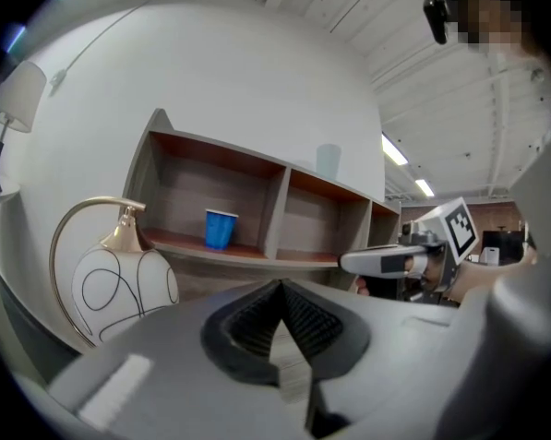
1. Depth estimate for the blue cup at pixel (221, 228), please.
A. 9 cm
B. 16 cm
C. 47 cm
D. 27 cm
D
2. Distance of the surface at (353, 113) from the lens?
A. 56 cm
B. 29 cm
A
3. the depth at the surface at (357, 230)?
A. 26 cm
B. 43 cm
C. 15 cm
B
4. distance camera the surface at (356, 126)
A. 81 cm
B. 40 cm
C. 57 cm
C
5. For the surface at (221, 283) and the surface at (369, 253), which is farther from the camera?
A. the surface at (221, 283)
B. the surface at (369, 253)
A
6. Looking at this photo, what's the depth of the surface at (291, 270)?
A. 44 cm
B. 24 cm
A
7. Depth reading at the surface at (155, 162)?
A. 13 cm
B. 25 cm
B
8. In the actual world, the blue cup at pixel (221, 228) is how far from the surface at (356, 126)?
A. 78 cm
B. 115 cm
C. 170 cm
A
